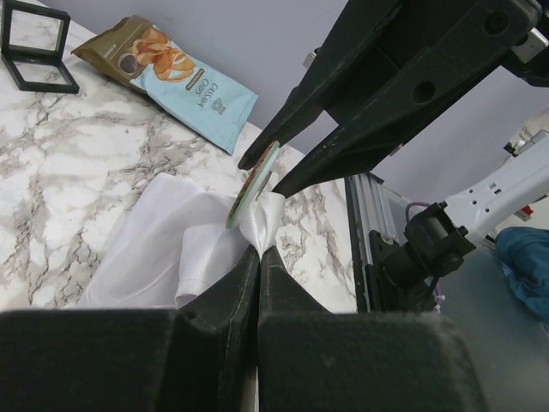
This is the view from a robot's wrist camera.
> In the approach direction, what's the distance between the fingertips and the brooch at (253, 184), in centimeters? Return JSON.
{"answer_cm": 2.1}
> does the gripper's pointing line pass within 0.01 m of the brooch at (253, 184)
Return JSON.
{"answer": false}
